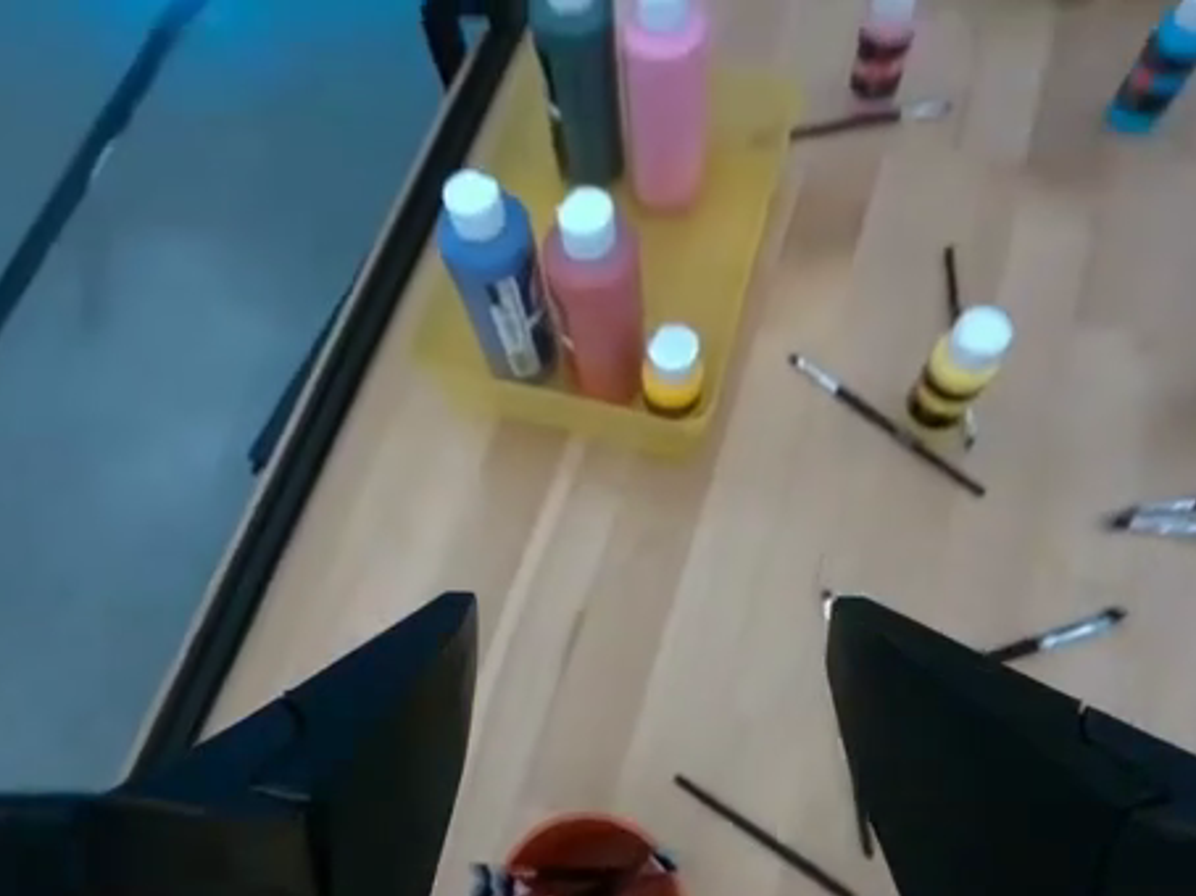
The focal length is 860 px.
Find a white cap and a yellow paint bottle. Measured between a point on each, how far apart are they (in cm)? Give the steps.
White cap: at (583, 212), depth ≈ 40.2 cm
Yellow paint bottle: at (965, 359), depth ≈ 43.4 cm
Difference in the image plane ≈ 20.6 cm
Depth difference = 43.4 − 40.2 = 3.2 cm
Straight-line distance = √(difference in the image plane² + depth difference²) = √(20.6² + 3.2²) = 20.8 cm
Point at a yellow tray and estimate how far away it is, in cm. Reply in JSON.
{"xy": [702, 246], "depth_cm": 58.1}
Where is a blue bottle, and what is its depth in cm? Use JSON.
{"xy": [1157, 67], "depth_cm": 52.8}
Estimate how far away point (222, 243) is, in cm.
170.3
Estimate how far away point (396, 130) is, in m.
1.760
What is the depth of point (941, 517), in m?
0.496
